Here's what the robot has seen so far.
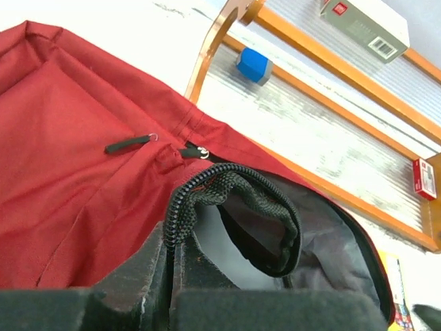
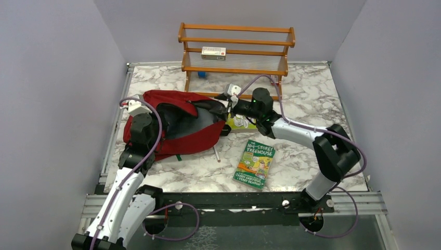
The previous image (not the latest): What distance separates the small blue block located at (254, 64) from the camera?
51.7 centimetres
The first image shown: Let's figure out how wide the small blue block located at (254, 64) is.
5.6 centimetres
